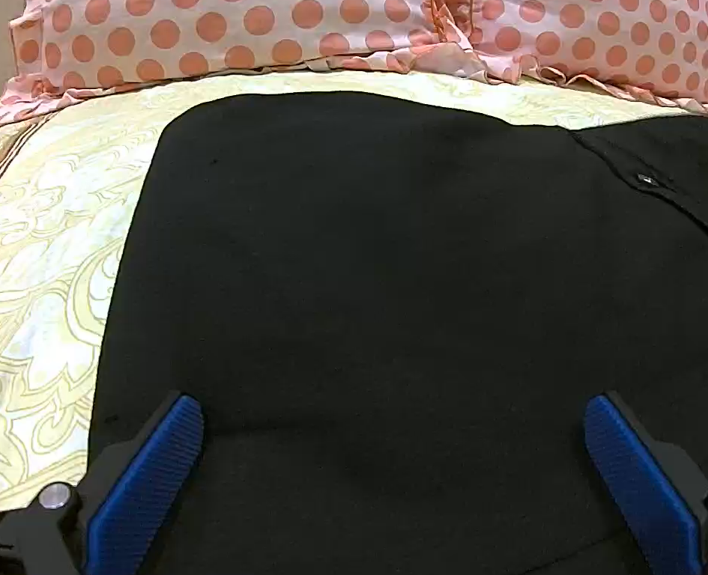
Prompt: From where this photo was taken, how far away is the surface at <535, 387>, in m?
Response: About 0.112 m.

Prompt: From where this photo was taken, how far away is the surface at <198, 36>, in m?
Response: About 0.353 m.

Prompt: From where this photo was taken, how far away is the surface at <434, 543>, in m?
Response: About 0.085 m.

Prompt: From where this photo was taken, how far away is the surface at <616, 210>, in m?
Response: About 0.155 m.

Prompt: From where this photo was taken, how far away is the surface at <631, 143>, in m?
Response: About 0.198 m.

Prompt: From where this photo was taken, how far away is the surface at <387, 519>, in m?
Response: About 0.090 m.

